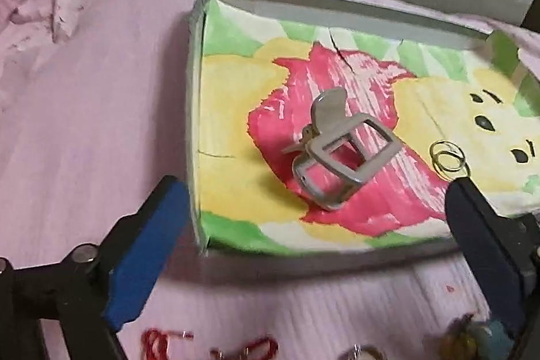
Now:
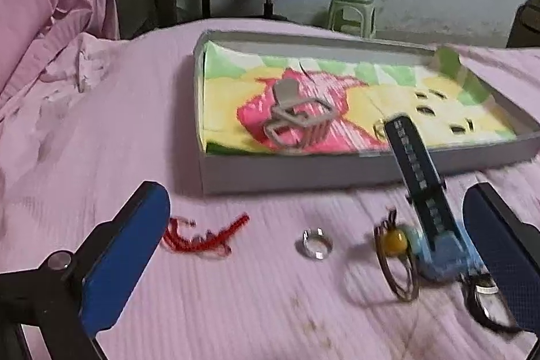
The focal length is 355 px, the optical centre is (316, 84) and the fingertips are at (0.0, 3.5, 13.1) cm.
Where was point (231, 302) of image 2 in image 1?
out of view
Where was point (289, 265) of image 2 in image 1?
out of view
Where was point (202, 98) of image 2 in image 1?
[198, 94]
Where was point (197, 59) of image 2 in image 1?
[194, 26]
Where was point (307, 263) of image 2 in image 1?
out of view
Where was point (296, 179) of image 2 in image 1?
[337, 263]
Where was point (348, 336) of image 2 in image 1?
out of view
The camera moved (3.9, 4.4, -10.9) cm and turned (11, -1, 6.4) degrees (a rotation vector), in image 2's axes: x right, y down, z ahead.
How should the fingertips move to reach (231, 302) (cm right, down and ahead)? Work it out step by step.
Match in image 1: out of view, so can't triangulate
Estimated depth ≈ 15.4 cm
Right of the camera ≈ -4.4 cm
Down from the camera ≈ 11.2 cm
From the fingertips = (right, down, depth) - fingertips = (-4.4, 11.2, 15.4) - (0.0, 3.5, 13.1) = (-4.4, 7.7, 2.3) cm
Between the fingers? no
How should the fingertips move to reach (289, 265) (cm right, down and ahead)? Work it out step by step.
Match in image 1: out of view, so can't triangulate
Estimated depth ≈ 18.5 cm
Right of the camera ≈ -1.6 cm
Down from the camera ≈ 10.4 cm
From the fingertips = (right, down, depth) - fingertips = (-1.6, 10.4, 18.5) - (0.0, 3.5, 13.1) = (-1.6, 6.9, 5.4) cm
Between the fingers? no
